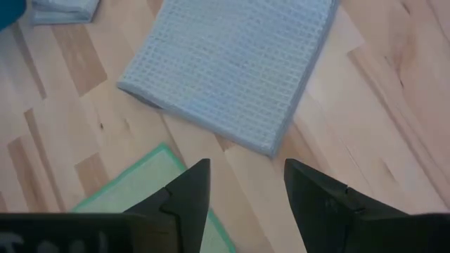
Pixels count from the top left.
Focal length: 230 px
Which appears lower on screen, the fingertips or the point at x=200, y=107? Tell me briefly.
The fingertips are lower in the picture.
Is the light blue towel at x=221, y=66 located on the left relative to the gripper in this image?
Yes.
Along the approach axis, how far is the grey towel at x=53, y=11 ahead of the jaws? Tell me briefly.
Approx. 0.235 m.
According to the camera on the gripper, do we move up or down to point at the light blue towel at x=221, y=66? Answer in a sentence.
I'd say up.
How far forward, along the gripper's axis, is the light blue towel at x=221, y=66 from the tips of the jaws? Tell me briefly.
Estimated 0.159 m.
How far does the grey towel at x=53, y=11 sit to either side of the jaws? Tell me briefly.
About 0.237 m left.
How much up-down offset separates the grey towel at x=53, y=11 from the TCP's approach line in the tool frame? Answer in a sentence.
The grey towel at x=53, y=11 is 0.095 m up.
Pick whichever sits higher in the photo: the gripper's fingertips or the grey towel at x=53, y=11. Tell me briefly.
The grey towel at x=53, y=11 is higher in the photo.
